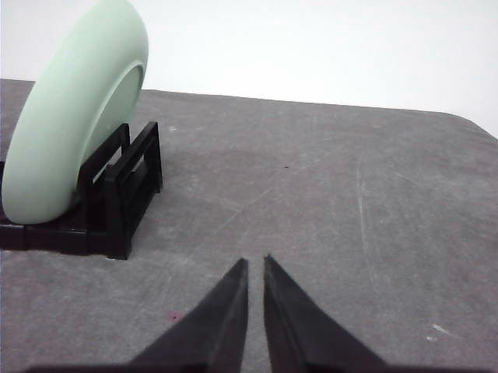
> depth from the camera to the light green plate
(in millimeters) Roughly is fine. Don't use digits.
Two hundred twenty-four millimetres.
